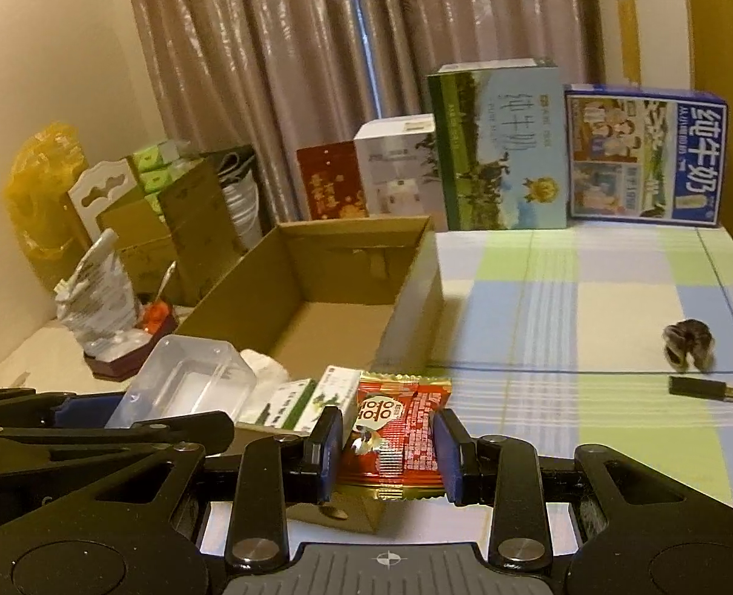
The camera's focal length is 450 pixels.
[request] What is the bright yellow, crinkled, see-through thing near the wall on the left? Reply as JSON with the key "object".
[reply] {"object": "plastic bag"}
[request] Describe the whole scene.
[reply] A black two-jawed gripper holds a small red and gold packet above a surface covered with a pale checked cloth. An open cardboard box sits behind it, with a clear plastic container and small cartons near its front edge. Larger printed cartons stand at the back in front of shiny curtains, and bags and other items are gathered on the left.
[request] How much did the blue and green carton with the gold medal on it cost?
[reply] The photo doesn't show what that carton cost, so I can't tell.
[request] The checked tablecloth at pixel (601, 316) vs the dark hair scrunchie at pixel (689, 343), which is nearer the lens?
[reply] The dark hair scrunchie.
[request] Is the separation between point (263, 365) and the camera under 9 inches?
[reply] no
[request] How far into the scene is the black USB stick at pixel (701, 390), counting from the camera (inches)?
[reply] It's roughly 14.5 inches from the lens.
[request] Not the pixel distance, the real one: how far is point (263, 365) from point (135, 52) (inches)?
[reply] My estimate is 76.5 inches.
